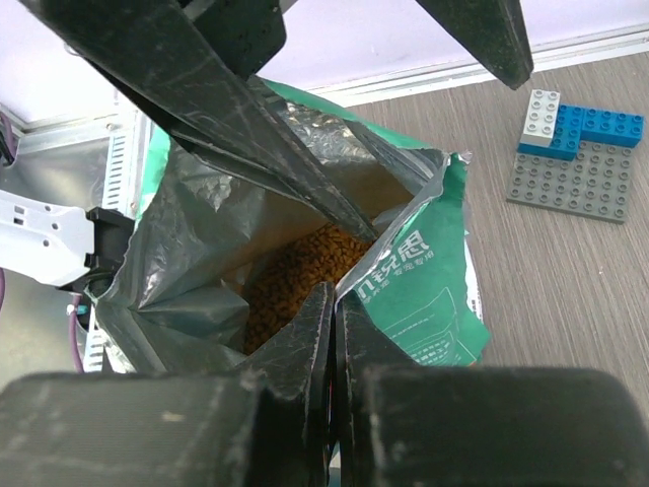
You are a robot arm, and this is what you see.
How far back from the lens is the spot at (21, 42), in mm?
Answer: 576
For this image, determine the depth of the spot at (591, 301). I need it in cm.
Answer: 45.2
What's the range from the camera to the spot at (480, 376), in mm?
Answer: 33
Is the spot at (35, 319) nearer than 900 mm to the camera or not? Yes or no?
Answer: Yes.
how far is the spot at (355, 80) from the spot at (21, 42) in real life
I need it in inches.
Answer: 17.5
